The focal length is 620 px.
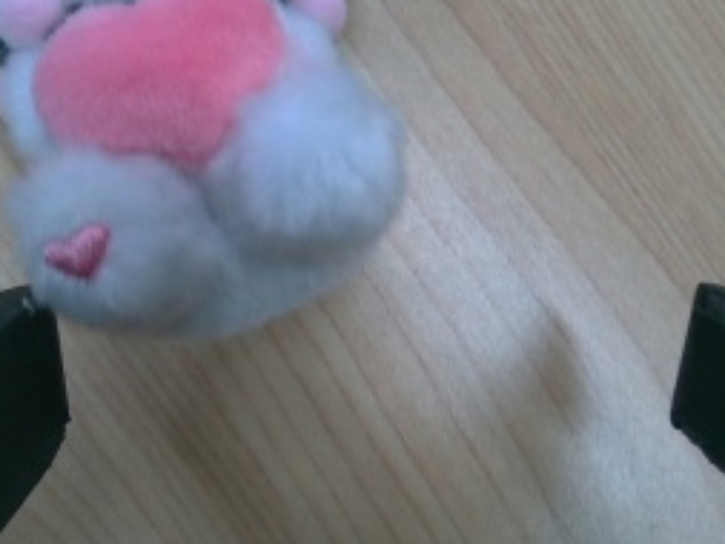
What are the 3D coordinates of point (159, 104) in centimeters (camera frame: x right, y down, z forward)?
(-2.3, -1.9, 7.0)

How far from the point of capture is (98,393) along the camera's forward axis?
114 millimetres

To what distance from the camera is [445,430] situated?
0.387 feet

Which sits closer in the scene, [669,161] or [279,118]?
[279,118]

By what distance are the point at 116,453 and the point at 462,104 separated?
96 millimetres

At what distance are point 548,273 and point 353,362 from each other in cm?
4.2

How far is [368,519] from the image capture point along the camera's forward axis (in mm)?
115

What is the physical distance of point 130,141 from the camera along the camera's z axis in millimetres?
70

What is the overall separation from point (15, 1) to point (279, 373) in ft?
0.242

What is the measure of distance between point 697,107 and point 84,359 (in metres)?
0.132

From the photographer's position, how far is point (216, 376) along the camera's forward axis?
0.116 meters

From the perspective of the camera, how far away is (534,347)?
122mm

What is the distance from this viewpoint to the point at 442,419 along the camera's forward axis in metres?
0.118

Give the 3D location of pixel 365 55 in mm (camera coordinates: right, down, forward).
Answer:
(0, -44, 128)

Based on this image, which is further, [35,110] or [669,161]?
[669,161]

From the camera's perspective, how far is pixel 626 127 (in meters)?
0.130

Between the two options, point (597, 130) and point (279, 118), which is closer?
point (279, 118)

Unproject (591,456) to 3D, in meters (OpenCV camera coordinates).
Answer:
(0.042, 0.034, 0.120)

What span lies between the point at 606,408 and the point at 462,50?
0.076m

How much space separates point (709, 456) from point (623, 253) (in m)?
0.049

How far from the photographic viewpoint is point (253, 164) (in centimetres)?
7.1
